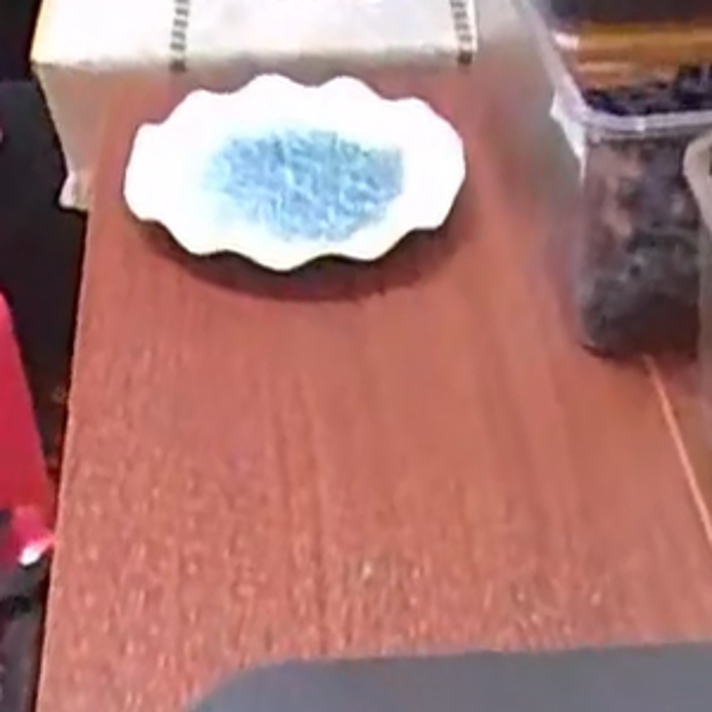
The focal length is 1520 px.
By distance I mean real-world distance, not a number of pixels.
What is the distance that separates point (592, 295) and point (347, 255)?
134 millimetres

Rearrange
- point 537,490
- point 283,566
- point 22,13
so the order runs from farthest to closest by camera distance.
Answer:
1. point 22,13
2. point 537,490
3. point 283,566

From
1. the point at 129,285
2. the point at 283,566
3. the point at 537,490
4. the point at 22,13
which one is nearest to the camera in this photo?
the point at 283,566

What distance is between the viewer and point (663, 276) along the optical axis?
76.9cm

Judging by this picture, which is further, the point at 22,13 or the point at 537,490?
the point at 22,13

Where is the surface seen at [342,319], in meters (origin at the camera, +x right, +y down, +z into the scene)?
(-0.007, -0.019, 0.807)

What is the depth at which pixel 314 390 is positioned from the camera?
79.2 centimetres

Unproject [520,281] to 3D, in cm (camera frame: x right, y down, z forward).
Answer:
(8.6, -3.9, 79.7)

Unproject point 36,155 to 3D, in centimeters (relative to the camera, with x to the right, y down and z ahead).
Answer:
(-24.5, -15.4, 115.5)

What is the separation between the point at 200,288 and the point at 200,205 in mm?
51

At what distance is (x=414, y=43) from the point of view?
1123 millimetres

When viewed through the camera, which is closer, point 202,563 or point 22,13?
point 202,563

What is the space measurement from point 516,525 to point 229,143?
292mm

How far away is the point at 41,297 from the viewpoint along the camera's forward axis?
1117 millimetres

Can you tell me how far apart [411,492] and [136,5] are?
0.541 meters

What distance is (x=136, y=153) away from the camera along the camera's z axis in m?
0.869

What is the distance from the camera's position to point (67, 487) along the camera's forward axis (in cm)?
69.1

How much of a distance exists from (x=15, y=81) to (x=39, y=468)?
363 mm

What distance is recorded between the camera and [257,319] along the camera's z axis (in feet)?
2.659

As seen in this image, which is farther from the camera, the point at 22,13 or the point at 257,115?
the point at 22,13

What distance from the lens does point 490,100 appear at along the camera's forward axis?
3.094 feet

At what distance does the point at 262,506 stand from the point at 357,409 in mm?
127

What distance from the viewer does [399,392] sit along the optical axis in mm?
799
